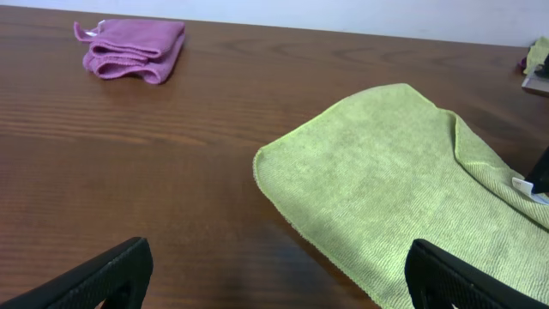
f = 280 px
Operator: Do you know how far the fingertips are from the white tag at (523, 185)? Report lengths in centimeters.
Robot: 32.7
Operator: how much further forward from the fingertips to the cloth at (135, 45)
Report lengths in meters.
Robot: 0.321
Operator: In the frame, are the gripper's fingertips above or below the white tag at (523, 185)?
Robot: below
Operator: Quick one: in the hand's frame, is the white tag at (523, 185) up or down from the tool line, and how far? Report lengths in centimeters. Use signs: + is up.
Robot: -8.5
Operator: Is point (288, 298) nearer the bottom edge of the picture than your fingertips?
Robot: yes
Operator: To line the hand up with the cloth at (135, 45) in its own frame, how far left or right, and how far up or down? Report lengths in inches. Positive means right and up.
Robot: [-7.3, 1.6]
